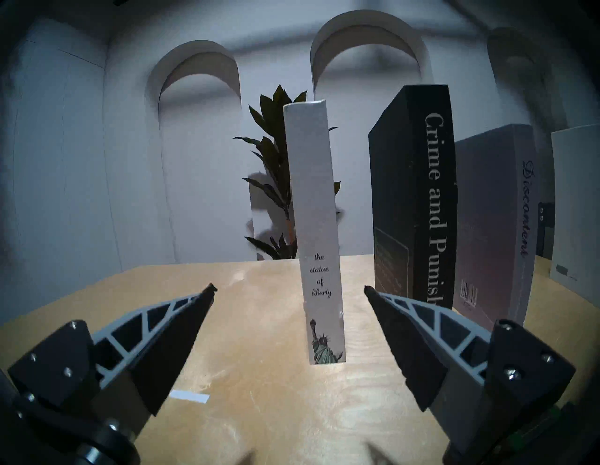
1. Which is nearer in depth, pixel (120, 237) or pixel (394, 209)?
Pixel (394, 209) is in front.
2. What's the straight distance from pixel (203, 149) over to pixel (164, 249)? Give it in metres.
Close to 0.86 m.
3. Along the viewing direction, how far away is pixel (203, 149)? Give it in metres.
That's 1.74 m.
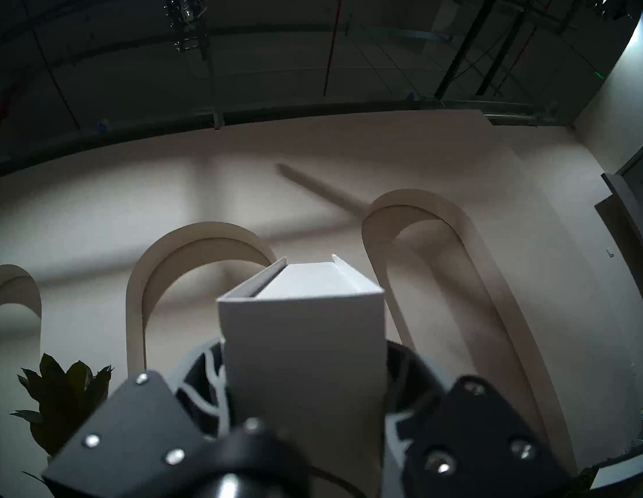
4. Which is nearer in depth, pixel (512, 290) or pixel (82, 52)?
Pixel (512, 290) is in front.
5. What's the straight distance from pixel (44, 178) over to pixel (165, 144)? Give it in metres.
Close to 0.88 m.
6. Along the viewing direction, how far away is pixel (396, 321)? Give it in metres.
That's 1.62 m.
